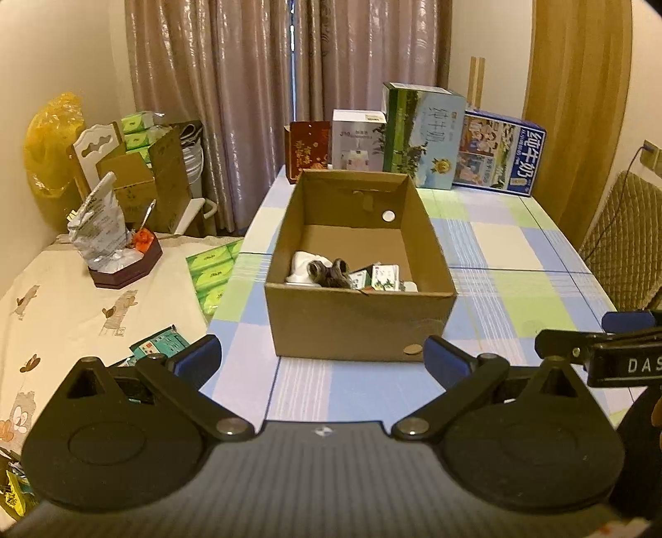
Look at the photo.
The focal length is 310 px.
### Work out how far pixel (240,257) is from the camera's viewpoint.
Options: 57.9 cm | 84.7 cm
57.9 cm

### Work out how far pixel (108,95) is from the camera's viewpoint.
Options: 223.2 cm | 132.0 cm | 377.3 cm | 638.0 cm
132.0 cm

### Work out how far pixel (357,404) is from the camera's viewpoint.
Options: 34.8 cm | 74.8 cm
34.8 cm

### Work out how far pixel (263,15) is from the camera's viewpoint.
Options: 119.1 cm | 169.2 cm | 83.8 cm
119.1 cm

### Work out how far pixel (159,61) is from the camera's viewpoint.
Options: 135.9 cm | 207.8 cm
135.9 cm

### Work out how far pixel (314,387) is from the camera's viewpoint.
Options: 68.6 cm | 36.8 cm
36.8 cm

